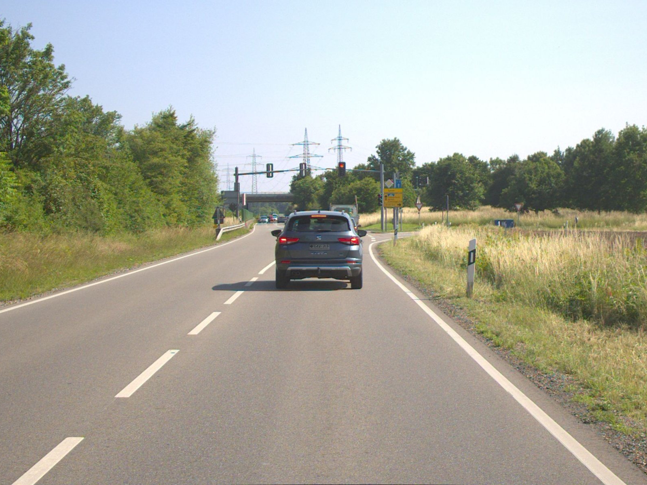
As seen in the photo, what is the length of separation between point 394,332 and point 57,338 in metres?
4.25

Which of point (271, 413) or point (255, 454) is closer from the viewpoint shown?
point (255, 454)

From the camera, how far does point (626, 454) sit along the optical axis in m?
8.94

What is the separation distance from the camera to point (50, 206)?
4458cm

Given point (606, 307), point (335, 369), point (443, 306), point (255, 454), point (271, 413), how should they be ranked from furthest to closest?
point (443, 306) → point (606, 307) → point (335, 369) → point (271, 413) → point (255, 454)

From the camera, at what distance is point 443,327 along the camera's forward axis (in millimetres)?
18786

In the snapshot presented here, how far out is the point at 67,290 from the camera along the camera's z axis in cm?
2722

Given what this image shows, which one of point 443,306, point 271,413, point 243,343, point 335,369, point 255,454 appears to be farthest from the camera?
point 443,306

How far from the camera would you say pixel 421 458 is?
866 cm

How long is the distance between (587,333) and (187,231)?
4925 centimetres

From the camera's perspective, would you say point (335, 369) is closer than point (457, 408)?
No

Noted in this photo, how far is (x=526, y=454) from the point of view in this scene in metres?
8.83

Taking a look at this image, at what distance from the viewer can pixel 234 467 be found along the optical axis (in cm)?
835

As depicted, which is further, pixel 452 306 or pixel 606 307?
pixel 452 306

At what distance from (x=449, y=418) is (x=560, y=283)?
14.6m

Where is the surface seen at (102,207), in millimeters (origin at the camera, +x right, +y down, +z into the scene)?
(-8307, -1306, 52290)

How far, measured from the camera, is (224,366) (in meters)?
13.8

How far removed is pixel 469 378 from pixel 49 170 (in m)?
35.5

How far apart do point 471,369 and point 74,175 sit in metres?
35.3

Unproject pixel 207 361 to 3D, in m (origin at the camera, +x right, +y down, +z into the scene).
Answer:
(-1.20, 1.22, 14.28)

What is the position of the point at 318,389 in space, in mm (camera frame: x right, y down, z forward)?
(-45, 1269, 12098)

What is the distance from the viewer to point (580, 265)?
23018 millimetres

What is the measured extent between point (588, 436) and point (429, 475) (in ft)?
6.47
